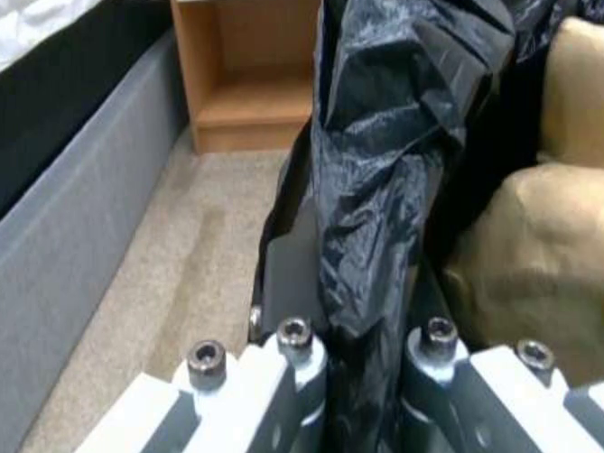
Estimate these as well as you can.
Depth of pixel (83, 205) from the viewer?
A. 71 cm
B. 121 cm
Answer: A
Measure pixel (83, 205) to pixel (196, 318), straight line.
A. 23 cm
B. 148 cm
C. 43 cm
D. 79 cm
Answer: A
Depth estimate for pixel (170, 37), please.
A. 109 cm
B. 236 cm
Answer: A
